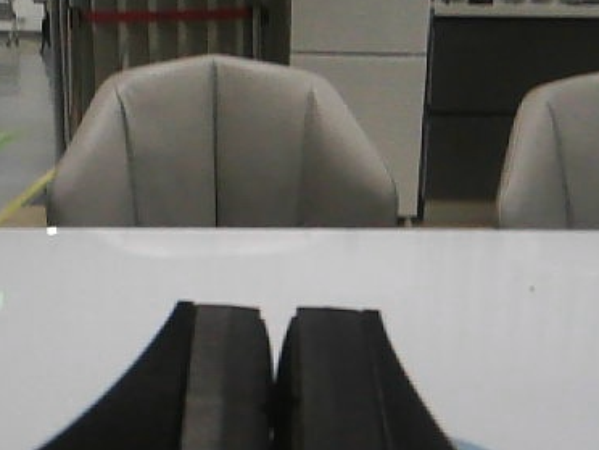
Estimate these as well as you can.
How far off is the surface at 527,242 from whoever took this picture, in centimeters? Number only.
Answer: 91.0
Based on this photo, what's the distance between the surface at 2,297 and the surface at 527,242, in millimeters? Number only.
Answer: 565
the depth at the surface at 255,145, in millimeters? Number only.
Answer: 1219
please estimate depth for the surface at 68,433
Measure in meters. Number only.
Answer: 0.084
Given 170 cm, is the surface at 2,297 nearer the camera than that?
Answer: Yes
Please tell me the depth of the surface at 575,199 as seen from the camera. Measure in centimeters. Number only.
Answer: 113.2
